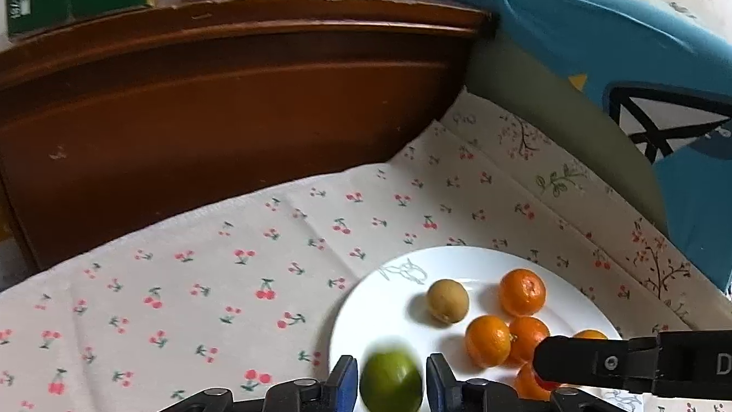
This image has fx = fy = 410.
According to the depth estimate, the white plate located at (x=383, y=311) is 258mm from the camera.
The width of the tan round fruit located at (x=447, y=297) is 26mm.
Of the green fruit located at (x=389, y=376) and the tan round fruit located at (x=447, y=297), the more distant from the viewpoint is the tan round fruit.
